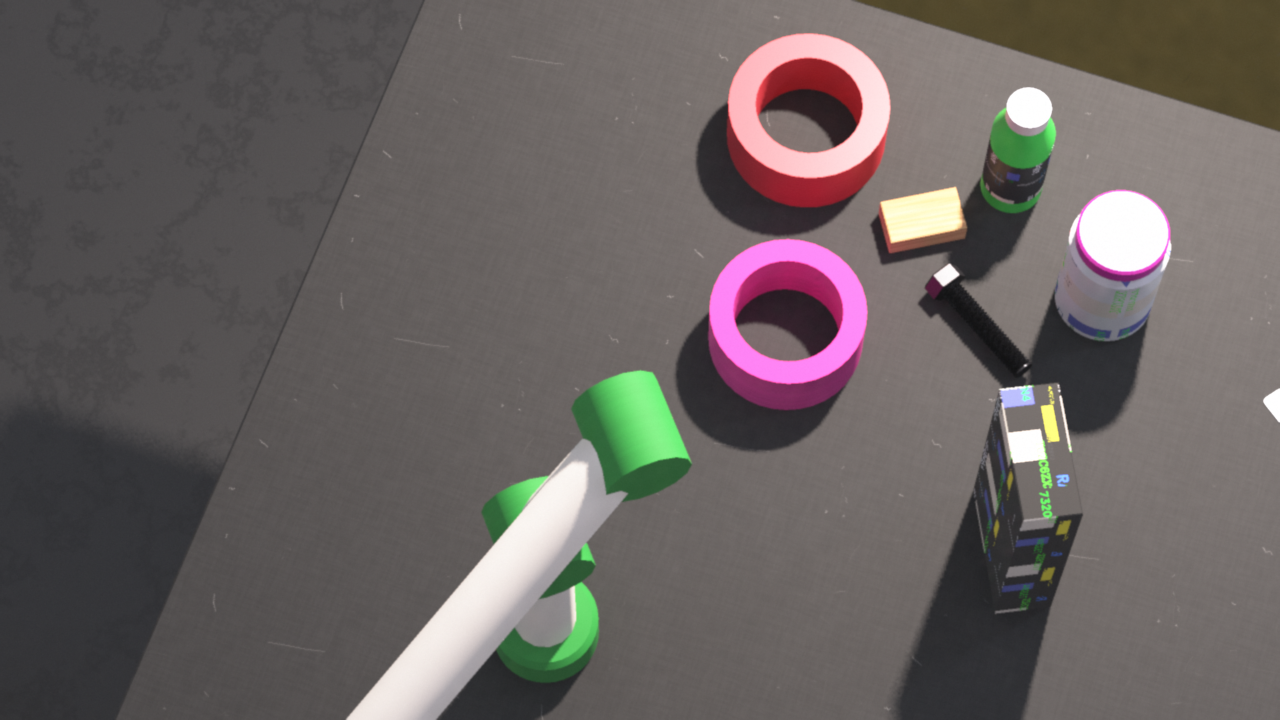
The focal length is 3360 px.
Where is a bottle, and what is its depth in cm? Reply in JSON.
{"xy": [1018, 152], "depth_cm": 231.0}
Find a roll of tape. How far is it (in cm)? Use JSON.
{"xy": [822, 74], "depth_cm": 240.6}
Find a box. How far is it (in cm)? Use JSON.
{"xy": [1027, 497], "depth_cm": 211.4}
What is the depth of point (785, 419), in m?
2.330
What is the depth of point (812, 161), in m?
2.354
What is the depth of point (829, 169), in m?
2.352
